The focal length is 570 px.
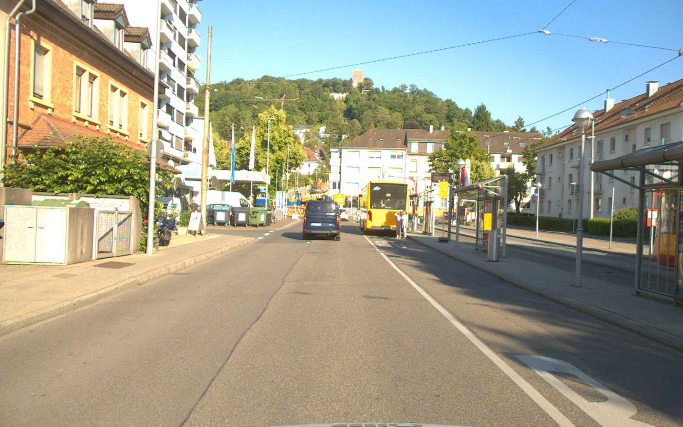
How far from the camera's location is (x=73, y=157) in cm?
1745

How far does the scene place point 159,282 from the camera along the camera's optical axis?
1287 centimetres

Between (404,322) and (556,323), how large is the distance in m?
2.27

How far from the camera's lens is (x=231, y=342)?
6.82 m

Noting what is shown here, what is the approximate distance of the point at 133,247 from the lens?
54.8 feet

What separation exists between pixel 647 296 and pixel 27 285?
11401 millimetres

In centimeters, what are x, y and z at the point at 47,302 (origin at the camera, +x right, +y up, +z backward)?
(-469, -137, -900)

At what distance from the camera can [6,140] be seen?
17.5m

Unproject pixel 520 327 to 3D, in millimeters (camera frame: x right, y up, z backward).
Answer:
(2461, -1584, -8162)

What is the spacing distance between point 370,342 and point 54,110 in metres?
17.8

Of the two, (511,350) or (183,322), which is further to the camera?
(183,322)

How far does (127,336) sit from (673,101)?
5240 cm

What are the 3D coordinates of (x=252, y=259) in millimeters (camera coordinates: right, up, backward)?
(-3068, -1541, -18553)

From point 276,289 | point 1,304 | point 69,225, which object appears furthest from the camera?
point 69,225

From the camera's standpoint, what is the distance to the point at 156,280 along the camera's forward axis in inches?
524

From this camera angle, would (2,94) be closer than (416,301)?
No

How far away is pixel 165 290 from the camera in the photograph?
11.4 metres

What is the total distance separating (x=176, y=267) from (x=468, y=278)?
760 centimetres

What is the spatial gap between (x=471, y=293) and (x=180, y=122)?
186 ft

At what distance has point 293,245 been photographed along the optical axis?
2567 centimetres

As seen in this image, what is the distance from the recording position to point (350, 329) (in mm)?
7730

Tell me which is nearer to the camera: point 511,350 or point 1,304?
point 511,350

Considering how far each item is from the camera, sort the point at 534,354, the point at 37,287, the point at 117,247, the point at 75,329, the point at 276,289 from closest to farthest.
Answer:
the point at 534,354
the point at 75,329
the point at 37,287
the point at 276,289
the point at 117,247
